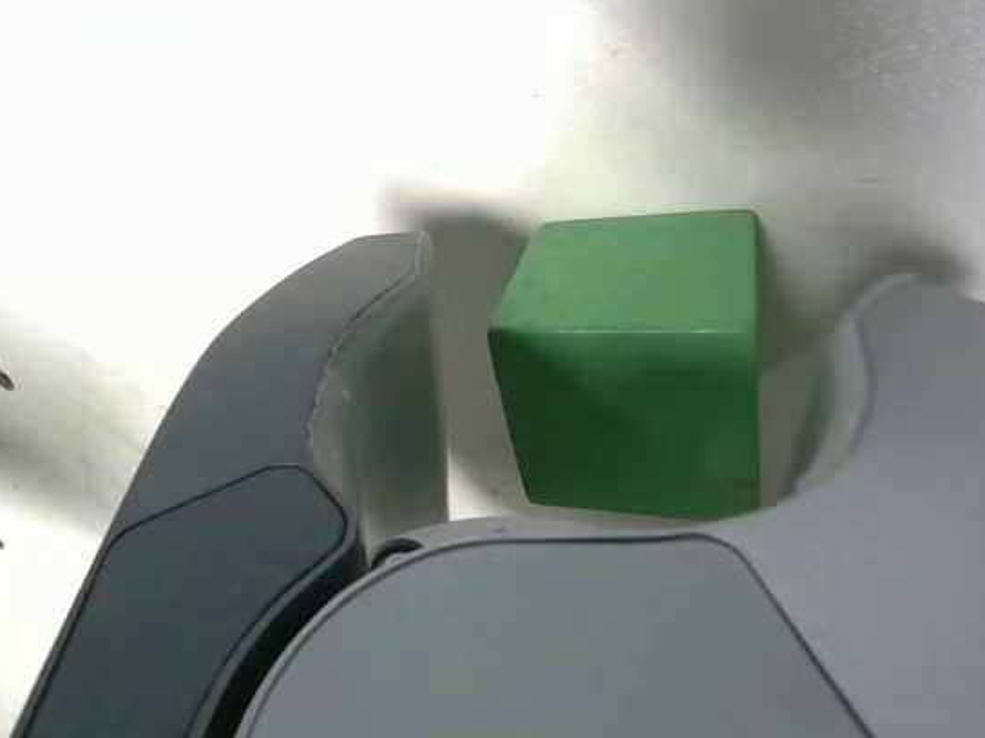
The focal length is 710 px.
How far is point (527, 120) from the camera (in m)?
0.134
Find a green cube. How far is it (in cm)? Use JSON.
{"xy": [623, 321], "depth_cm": 10.9}
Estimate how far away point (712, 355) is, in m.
0.104
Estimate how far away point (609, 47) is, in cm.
12.1
